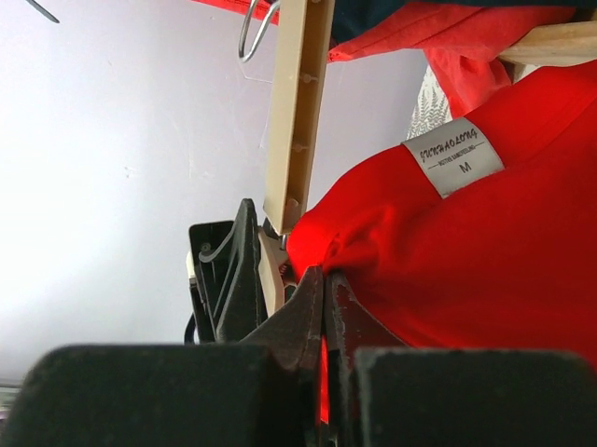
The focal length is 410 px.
distance camera point (410, 117)
Give it in inches. Round it. Digits only.
25
Is point (360, 322) in front of point (500, 253), as seen from the camera? (Y/N)
Y
How far from the camera would you say point (331, 304) is, in inches? Round it. Digits only.
4
Estimate, in the real 3D scene, the distance from point (500, 253) to point (199, 411). Give it in inches. Round it. Digits only.
6
distance camera point (76, 341)
Give it in inches. Round it. Digits only.
30
What is the direct line distance between point (410, 117) and point (331, 304), in inches? Round it. Digits only.
23
How far is point (7, 257) from me, looking through this camera, in inches? Round it. Digits only.
27
